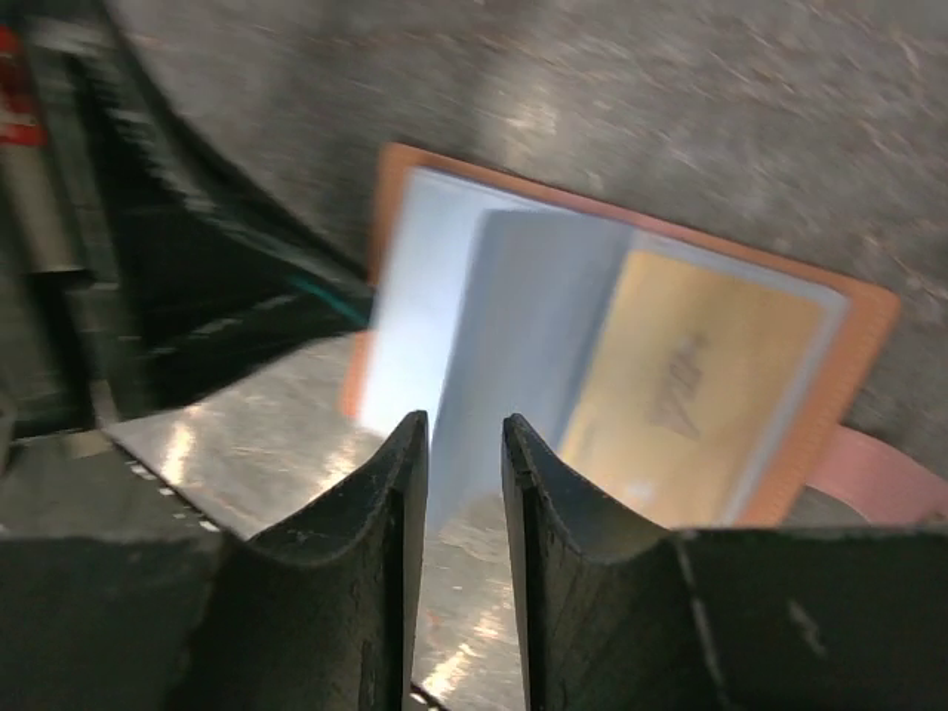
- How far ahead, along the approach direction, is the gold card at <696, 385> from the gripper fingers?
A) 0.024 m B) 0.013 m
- A) 0.024 m
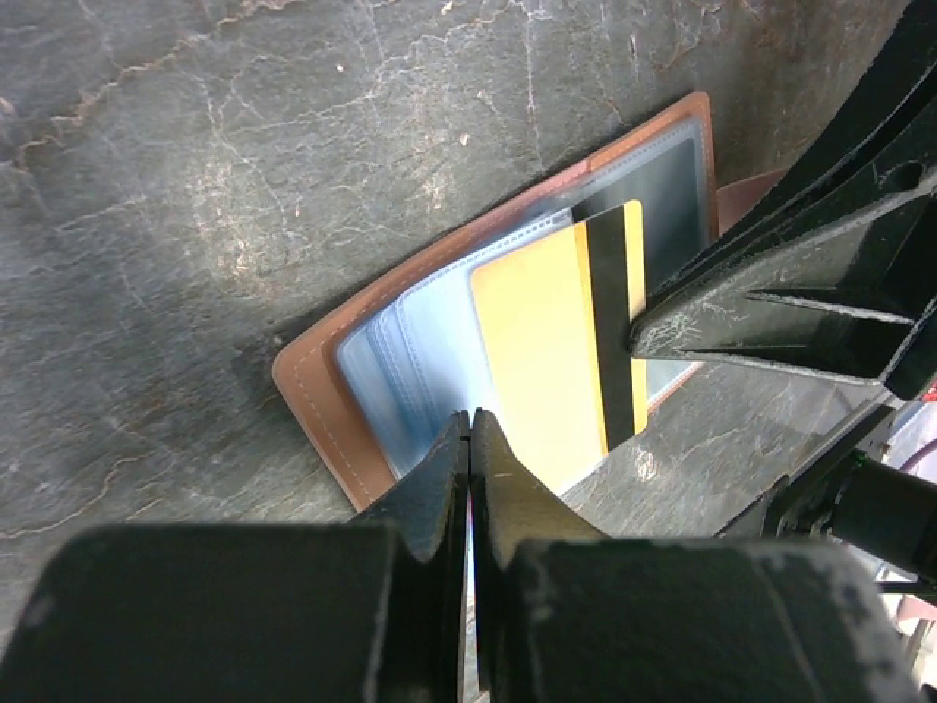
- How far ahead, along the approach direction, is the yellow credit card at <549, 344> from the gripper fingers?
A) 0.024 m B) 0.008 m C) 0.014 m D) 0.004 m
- A) 0.024 m
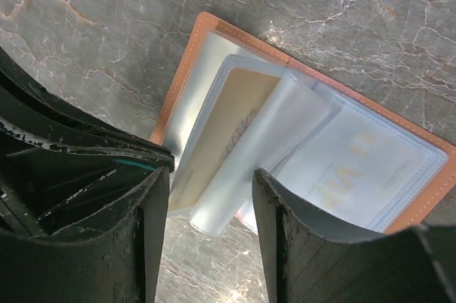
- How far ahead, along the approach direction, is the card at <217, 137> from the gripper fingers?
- 0.014 m
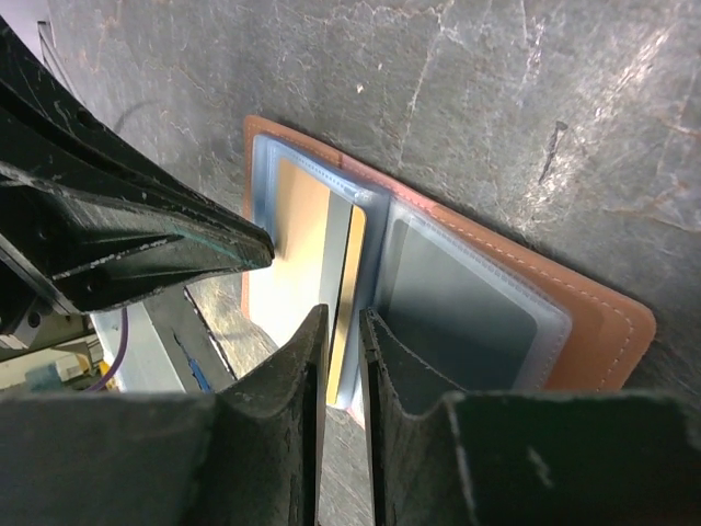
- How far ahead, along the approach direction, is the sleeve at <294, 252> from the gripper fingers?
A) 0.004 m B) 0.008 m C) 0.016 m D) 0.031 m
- D) 0.031 m
